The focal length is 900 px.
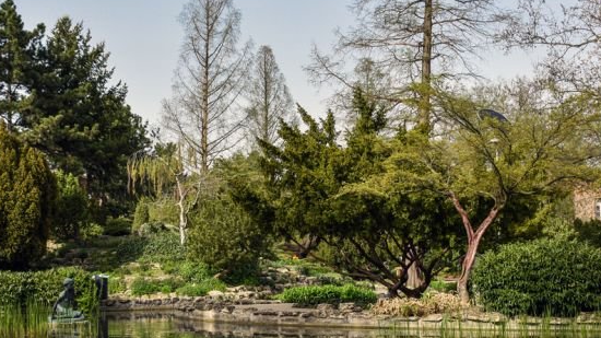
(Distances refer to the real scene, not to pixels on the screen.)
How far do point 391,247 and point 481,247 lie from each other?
344cm

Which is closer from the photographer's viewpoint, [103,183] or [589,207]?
[589,207]

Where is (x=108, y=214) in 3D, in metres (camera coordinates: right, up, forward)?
(-9.00, -2.15, 41.96)

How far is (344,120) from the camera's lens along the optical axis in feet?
84.8

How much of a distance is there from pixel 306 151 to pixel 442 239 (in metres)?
3.16

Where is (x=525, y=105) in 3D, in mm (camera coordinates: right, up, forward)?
(6113, 1733, 24864)

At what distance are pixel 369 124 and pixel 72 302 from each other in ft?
25.1

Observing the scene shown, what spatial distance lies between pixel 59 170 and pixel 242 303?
21296mm

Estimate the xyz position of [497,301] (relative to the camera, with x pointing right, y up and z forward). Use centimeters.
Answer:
(339, -228, 1574)

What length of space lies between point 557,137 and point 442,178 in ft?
6.90

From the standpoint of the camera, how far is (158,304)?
77.3 ft

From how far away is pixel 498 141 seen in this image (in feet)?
53.2

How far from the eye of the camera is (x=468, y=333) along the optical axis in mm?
15169

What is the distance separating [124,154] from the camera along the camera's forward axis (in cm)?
4307

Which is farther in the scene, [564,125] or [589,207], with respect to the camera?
[589,207]

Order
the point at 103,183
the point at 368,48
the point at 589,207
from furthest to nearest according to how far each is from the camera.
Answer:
the point at 103,183 > the point at 589,207 > the point at 368,48

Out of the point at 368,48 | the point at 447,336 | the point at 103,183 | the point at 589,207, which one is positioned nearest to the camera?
the point at 447,336

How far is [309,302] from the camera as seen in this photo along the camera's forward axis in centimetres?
2037

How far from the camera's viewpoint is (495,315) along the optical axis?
1564cm

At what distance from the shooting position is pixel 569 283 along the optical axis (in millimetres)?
15351

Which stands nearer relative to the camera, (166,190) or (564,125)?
(564,125)

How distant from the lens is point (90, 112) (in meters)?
42.0

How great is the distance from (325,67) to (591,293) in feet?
35.4
